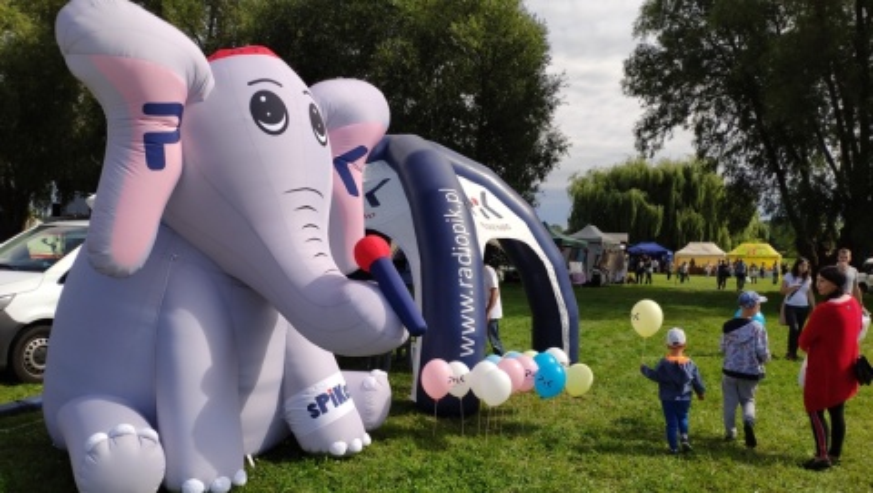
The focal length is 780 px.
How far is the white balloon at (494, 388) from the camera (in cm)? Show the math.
Edges: (496, 369), (496, 407)
Actual size ≈ 29.9 cm
Size in pixels = 407 − 369 = 38 px
Depth = focal length × actual size ÷ size in pixels = 780 × 29.9 ÷ 38 = 613.7 cm
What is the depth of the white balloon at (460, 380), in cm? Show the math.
Edges: (458, 361), (458, 399)
Actual size ≈ 32.0 cm
Size in pixels = 399 − 361 = 38 px
Depth = focal length × actual size ÷ size in pixels = 780 × 32.0 ÷ 38 = 656.8 cm
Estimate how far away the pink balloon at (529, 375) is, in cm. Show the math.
Edges: (525, 353), (528, 391)
Actual size ≈ 33.2 cm
Size in pixels = √((528 − 525)² + (391 − 353)²) = 38 px
Depth = focal length × actual size ÷ size in pixels = 780 × 33.2 ÷ 38 = 681.5 cm
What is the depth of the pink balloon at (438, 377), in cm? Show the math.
Edges: (436, 358), (436, 400)
Actual size ≈ 35.2 cm
Size in pixels = 400 − 358 = 42 px
Depth = focal length × actual size ÷ size in pixels = 780 × 35.2 ÷ 42 = 653.7 cm
